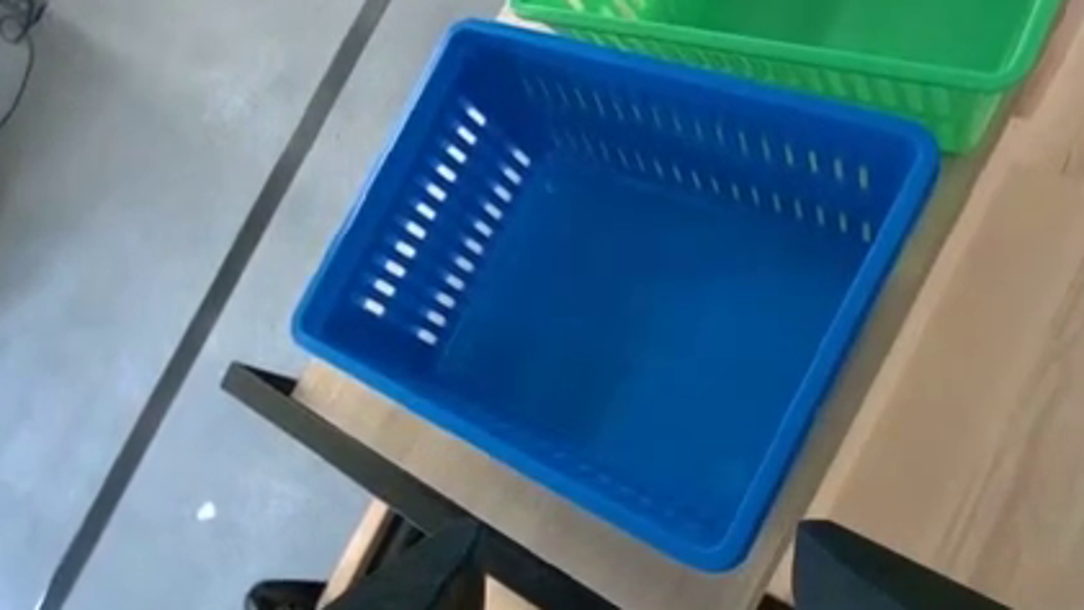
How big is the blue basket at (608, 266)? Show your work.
Actual size ≈ 11.1 cm
Opposite edges: (508, 461), (703, 72)
Size in pixels = √((703 - 508)² + (461 - 72)²) = 435 px
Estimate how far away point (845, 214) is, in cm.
22.9
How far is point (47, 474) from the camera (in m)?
1.908
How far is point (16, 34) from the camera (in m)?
2.411
